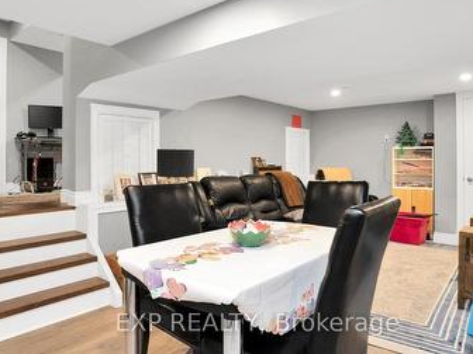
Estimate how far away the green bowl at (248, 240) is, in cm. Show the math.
Edge pixels: (232, 238), (269, 238)
Actual size ≈ 20.1 cm
Size in pixels = 269 − 232 = 37 px
Focal length ≈ 340 px
Depth = focal length × actual size / size in pixels = 340 × 20.1 / 37 = 184.7 cm
